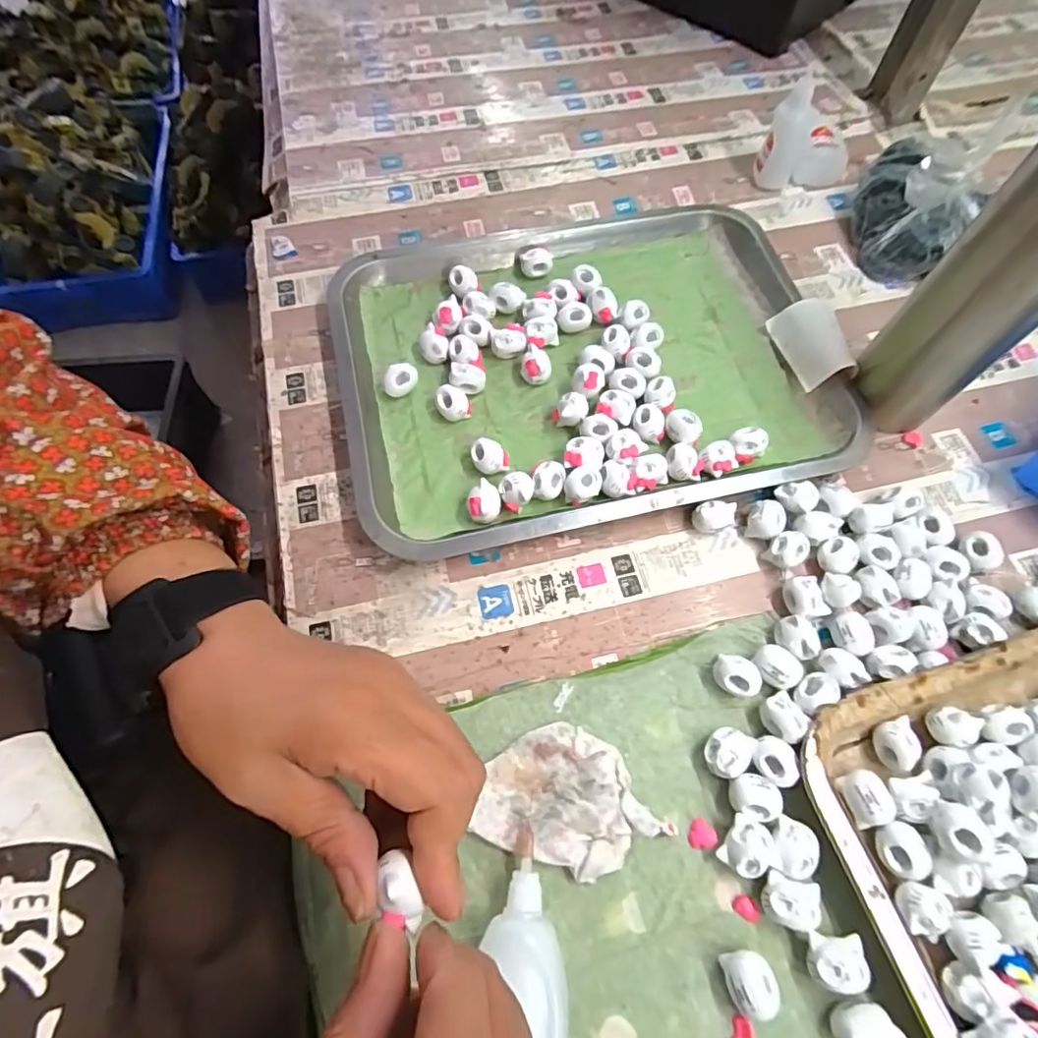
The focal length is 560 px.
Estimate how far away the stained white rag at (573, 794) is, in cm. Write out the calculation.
Edge pixels: (512, 742), (610, 874)
Physical size ≈ 8.6 cm
Size in pixels = √((610 − 512)² + (874 − 742)²) = 164 px
Depth = focal length × physical size / size in pixels = 560 × 8.6 / 164 = 29.4 cm
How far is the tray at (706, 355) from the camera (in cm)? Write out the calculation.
Edge pixels: (350, 481), (847, 378)
Physical size ≈ 37.0 cm
Size in pixels = √((847 − 350)² + (481 − 378)²) = 508 px
Depth = focal length × physical size / size in pixels = 560 × 37.0 / 508 = 40.8 cm
